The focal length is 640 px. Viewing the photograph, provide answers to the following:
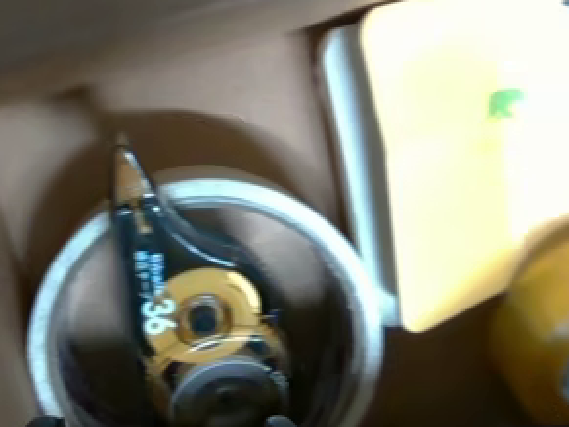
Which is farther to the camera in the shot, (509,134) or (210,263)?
(509,134)

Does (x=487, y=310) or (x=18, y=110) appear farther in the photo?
(x=487, y=310)

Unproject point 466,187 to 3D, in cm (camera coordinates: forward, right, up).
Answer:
(16.8, 4.3, 0.6)

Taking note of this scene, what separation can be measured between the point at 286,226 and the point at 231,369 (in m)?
0.039

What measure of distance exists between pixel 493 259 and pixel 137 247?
9.3 cm

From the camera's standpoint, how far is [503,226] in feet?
0.577

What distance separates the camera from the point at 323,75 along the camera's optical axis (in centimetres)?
16.5

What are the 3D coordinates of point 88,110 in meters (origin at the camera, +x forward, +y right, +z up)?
(0.166, -0.053, 0.028)

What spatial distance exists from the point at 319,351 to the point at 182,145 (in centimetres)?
7.0

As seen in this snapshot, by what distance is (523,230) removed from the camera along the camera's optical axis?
0.179 m

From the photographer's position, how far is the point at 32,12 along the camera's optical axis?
0.073 m

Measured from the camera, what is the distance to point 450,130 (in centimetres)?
16.2

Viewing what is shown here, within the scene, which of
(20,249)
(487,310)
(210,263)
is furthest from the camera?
(487,310)

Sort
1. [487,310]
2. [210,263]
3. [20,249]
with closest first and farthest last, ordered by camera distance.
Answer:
[210,263]
[20,249]
[487,310]

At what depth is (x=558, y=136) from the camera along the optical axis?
17.5 centimetres

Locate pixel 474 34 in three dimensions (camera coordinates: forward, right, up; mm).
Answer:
(160, 43, 42)

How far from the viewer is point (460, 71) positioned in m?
0.160

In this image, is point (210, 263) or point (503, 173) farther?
point (503, 173)

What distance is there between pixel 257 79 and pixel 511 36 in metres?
0.061

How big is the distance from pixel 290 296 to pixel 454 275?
0.140 feet

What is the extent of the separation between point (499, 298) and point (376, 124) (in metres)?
0.072

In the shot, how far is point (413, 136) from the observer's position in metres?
0.158

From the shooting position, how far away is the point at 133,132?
16.9cm
